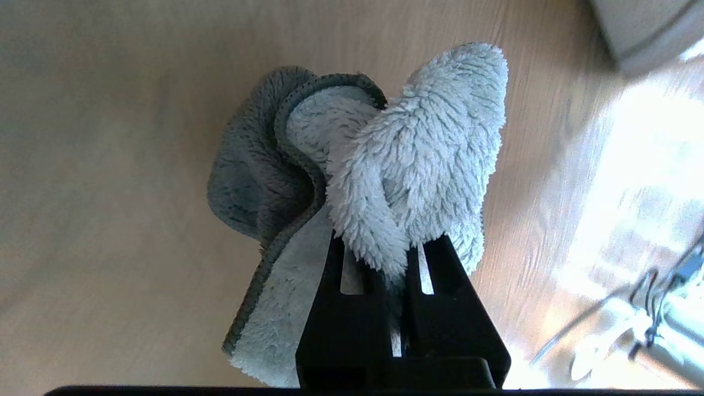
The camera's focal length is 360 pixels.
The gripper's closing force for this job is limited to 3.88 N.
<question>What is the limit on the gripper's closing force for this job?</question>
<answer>3.88 N.</answer>
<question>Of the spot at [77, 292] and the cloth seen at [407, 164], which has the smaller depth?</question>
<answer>The cloth seen at [407, 164]</answer>
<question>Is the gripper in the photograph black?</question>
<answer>Yes, the gripper is black.</answer>
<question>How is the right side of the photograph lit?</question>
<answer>Brightly, with strong glare.</answer>
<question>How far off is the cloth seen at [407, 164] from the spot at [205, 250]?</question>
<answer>~206 millimetres</answer>
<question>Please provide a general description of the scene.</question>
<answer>A black two-fingered gripper holds a fluffy grey cloth with a darker edge above a light brown, wood-grained surface. Part of a pale object is visible in the upper right corner. Blurred cables and pale items lie in the lower right, near a bright patch of reflected light.</answer>
